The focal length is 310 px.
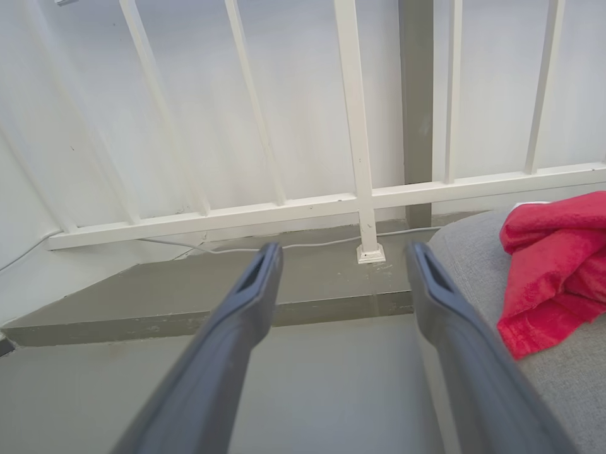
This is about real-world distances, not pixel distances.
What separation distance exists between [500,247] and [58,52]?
2.990 feet

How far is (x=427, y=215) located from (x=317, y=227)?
359 mm

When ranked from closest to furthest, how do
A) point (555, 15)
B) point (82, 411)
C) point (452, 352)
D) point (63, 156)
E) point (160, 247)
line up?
point (452, 352) → point (555, 15) → point (82, 411) → point (63, 156) → point (160, 247)

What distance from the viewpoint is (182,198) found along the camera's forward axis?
1.08 meters

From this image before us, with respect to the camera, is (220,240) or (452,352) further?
(220,240)

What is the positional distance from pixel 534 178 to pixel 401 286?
0.40 meters

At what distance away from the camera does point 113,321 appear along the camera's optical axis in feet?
2.70

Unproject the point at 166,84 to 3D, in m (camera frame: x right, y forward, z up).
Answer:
(-0.383, 0.896, 0.404)

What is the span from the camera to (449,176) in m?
0.69

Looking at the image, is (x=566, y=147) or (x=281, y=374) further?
(x=566, y=147)

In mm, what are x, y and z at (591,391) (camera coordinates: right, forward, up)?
(212, 201, -122)

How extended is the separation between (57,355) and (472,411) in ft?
3.62

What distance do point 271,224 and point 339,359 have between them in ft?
1.78

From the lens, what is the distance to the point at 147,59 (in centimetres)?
64.0

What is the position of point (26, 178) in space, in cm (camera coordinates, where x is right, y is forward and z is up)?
(-70.1, 81.8, 12.3)

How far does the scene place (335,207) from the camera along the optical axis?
75.2 cm

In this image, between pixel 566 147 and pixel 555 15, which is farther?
pixel 566 147

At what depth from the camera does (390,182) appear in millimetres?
1007

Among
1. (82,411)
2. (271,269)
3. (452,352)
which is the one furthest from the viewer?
(82,411)

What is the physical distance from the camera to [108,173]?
0.77 m

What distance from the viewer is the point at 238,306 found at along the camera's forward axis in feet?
0.27

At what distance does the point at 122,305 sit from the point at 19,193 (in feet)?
1.25

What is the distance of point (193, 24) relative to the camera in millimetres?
817
